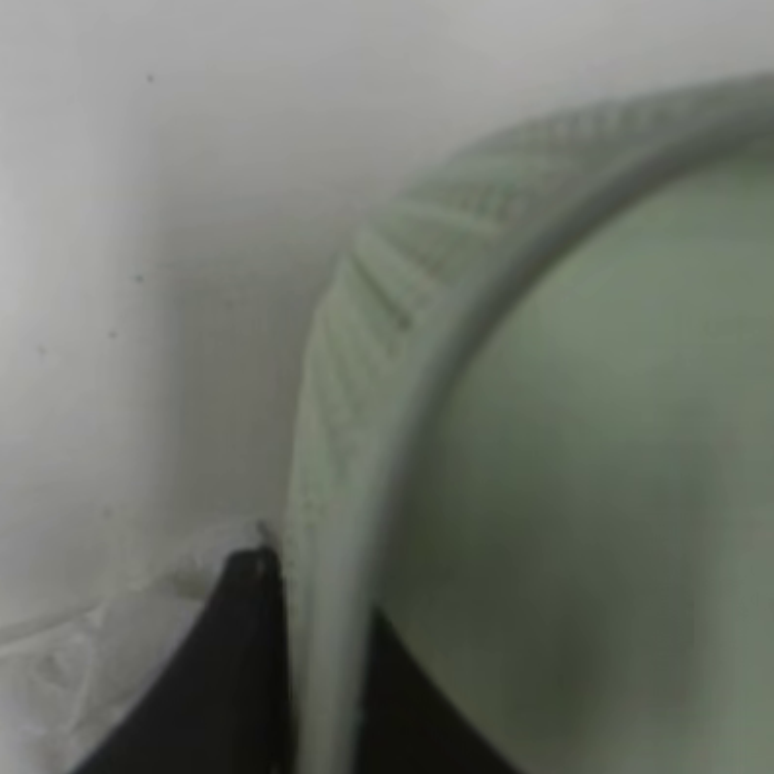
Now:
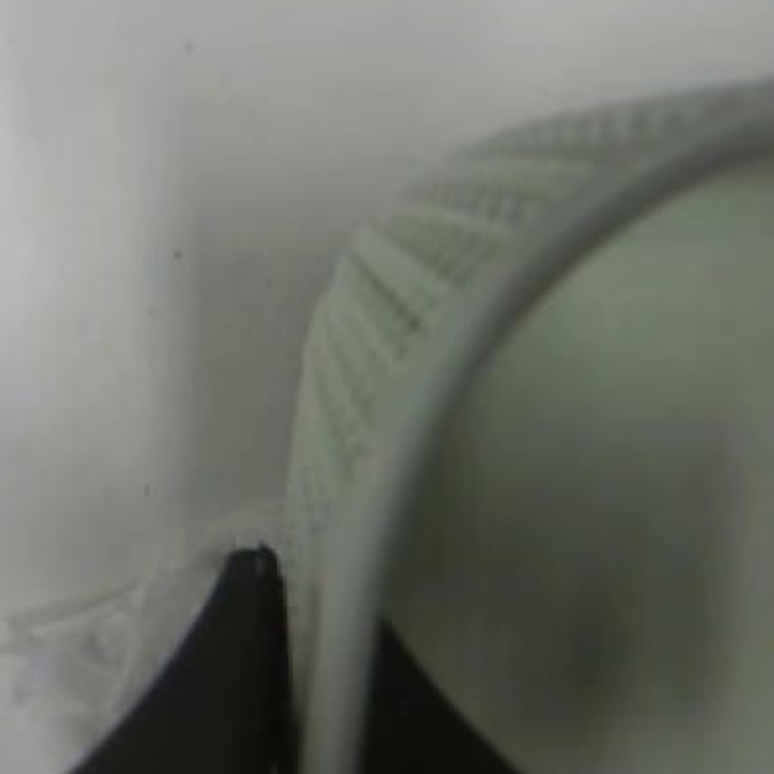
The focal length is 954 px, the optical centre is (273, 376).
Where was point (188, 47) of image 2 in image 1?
[156, 71]
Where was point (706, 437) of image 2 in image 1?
[662, 462]
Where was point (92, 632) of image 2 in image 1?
[50, 653]
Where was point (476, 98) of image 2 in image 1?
[440, 127]
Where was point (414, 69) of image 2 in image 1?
[379, 97]
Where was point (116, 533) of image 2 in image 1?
[77, 553]
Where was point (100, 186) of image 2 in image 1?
[67, 206]
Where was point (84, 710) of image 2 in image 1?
[44, 732]
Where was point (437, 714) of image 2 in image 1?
on the gripper
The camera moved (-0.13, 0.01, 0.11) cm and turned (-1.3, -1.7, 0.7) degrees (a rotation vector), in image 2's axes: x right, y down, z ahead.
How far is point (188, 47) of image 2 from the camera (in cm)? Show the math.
Same point in image 1: (156, 71)
Lens distortion: small
Corrected for the turn = (156, 71) rotated by (1.3, 1.7, -0.7) degrees = (180, 49)
Parallax in x = 180 - 188 = -8 px, too small to triangulate
Estimated depth ≈ 16.5 cm
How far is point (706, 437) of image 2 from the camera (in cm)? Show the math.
Same point in image 1: (662, 462)
Lens distortion: small
Corrected for the turn = (662, 462) rotated by (1.3, 1.7, -0.7) degrees = (696, 436)
Parallax in x = 696 - 706 = -10 px
Pixels from centre = 696 - 273 = 423 px
Depth = (focal length * move right - pixels from centre * move ahead) / parallax = (954 * (-0.13) - 423 * 0.11) / (-10) = (-124.02 - 46.53) / (-10) = -170.55 / (-10) = 17.1 cm
